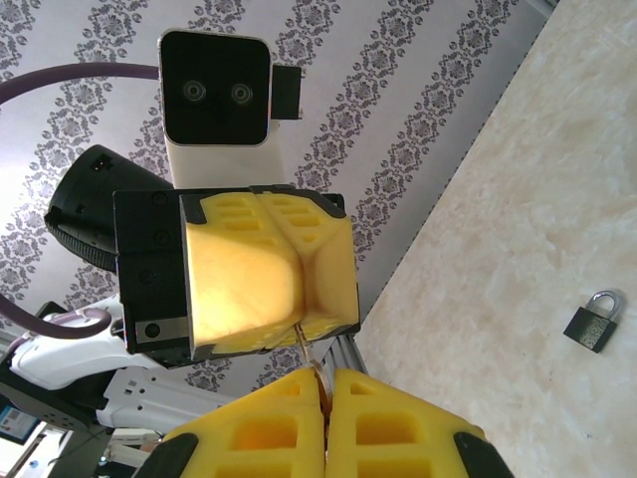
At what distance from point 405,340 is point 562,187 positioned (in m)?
0.29

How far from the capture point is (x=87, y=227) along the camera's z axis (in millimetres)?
213

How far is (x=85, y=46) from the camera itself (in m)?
0.62

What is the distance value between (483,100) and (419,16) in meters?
0.19

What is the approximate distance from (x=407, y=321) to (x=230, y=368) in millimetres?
408

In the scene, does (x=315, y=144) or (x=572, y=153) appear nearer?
(x=572, y=153)

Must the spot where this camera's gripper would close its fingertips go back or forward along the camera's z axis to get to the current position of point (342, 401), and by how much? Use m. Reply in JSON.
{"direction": "back", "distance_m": 0.019}

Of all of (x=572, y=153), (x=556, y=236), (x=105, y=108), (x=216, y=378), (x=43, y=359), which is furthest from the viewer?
(x=216, y=378)

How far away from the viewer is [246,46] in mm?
154

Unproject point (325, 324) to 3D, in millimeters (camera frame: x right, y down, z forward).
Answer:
(2, 23, 109)

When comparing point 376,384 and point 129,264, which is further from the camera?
point 129,264

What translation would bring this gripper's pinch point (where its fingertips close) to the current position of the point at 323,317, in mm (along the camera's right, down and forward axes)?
(1, -17, 5)

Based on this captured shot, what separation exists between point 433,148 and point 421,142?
0.03 metres

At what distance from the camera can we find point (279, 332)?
0.10m

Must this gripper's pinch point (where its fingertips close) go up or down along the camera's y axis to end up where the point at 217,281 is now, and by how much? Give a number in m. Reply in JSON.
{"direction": "up", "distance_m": 0.026}

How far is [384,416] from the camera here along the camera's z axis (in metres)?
0.07

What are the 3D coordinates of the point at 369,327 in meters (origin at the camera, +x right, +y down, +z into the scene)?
(0.092, 0.151, 0.706)

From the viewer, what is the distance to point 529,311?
1.305 ft

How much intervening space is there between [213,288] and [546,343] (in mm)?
365

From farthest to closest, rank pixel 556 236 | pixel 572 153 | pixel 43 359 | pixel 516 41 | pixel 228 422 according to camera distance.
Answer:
pixel 516 41 > pixel 572 153 > pixel 556 236 > pixel 43 359 > pixel 228 422

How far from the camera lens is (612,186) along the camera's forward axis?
375 mm

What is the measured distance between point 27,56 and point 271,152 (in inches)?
26.59

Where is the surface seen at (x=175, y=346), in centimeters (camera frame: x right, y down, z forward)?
(-6.1, 4.4, 16.7)

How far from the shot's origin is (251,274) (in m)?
0.10

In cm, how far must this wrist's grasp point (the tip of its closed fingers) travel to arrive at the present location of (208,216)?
5.7

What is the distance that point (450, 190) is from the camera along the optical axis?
66.9 centimetres

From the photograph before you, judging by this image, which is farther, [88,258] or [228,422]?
[88,258]
